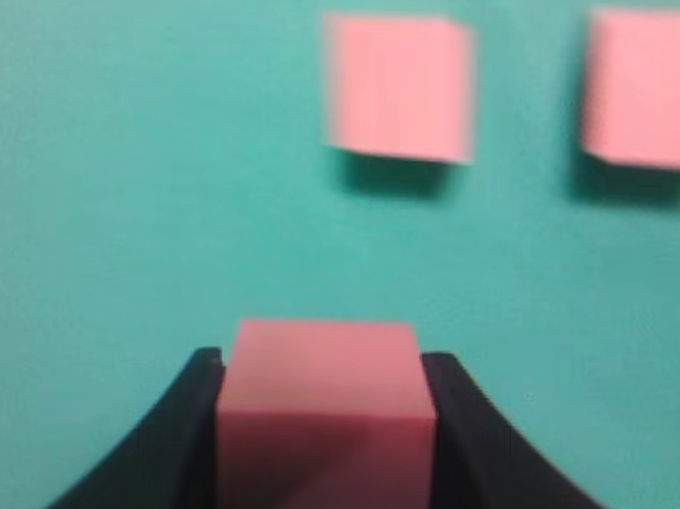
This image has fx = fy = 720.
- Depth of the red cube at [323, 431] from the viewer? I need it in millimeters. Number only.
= 101
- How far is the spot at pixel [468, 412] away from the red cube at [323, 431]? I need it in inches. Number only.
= 0.8
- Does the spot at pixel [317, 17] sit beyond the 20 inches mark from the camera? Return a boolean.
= false
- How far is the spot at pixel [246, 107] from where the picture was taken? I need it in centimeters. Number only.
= 20.0
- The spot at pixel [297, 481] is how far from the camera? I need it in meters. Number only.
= 0.103
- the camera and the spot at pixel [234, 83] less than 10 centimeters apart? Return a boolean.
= false
